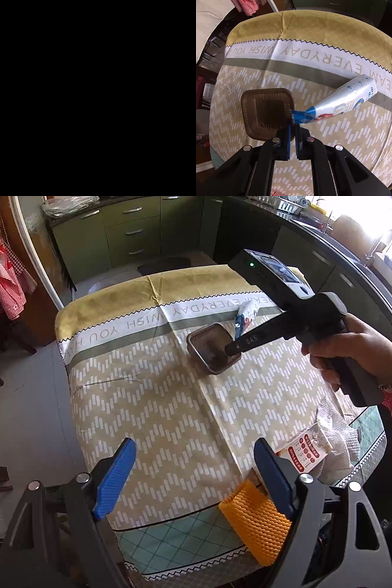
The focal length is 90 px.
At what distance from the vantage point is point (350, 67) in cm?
11.7

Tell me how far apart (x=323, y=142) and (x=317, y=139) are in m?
0.052

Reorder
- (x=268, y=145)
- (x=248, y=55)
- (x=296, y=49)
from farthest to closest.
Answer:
(x=248, y=55) > (x=296, y=49) > (x=268, y=145)

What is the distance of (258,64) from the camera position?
6.19 inches

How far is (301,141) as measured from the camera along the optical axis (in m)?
0.075

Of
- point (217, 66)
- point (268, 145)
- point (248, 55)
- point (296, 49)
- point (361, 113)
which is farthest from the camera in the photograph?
point (217, 66)

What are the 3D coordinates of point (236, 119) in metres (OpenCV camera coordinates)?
(-0.113, 0.042, 0.157)

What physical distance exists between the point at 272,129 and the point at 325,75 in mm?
106

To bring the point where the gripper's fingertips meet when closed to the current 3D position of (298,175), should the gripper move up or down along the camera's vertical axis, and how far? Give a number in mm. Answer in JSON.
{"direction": "down", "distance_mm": 90}

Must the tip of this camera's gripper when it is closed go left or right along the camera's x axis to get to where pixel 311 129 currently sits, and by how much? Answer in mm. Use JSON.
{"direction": "right", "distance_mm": 27}

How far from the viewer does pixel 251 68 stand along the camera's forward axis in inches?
6.36

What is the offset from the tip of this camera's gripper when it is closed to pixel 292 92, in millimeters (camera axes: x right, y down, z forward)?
(1, -47, 6)

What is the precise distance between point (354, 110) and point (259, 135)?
13.6 cm

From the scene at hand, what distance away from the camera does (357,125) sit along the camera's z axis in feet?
0.346

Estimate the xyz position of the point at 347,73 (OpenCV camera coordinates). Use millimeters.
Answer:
(79, -37, 118)

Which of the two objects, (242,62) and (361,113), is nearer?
(361,113)

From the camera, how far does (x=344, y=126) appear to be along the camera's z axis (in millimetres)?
111

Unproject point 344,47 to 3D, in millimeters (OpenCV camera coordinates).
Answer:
(86, -84, 122)

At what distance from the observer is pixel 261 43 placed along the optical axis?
0.539 ft

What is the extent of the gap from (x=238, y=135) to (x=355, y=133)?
8.09 inches

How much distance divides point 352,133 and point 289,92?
10.5cm

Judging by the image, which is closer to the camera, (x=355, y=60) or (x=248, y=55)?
(x=355, y=60)

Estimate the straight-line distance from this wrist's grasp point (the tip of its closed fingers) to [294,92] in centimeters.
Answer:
4.7

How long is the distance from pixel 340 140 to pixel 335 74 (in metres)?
0.094

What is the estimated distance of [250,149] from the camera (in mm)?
62

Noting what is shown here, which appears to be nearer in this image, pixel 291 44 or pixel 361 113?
pixel 361 113

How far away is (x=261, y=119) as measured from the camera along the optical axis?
0.118 m
